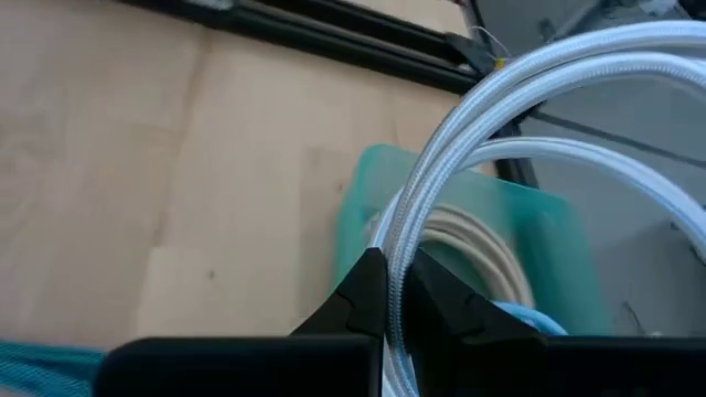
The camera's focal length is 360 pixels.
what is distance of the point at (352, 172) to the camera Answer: 29.2 centimetres.
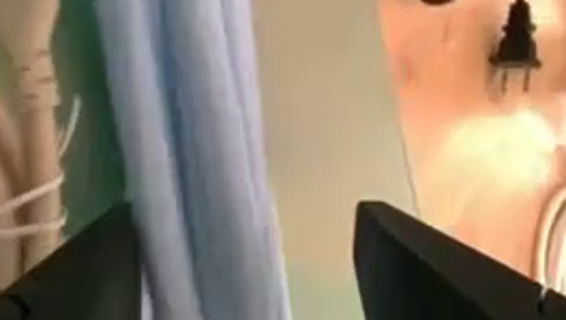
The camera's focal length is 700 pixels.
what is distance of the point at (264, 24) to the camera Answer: 26.4 centimetres.
